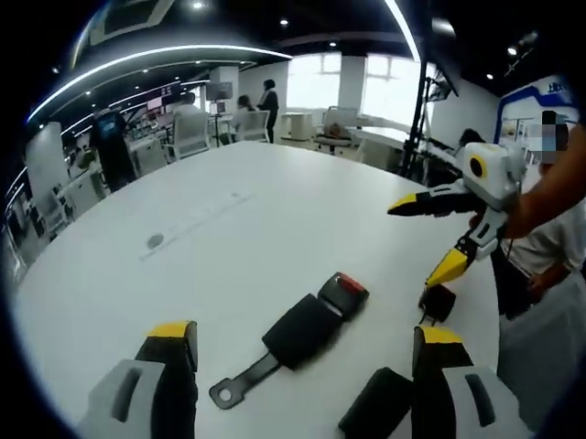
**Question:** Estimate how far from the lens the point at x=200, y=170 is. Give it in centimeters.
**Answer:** 57.3

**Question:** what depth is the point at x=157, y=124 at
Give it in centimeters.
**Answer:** 225.1

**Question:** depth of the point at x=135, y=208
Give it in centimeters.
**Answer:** 37.9

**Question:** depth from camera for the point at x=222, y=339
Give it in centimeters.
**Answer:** 17.3

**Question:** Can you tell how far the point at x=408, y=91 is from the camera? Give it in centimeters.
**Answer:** 289.8

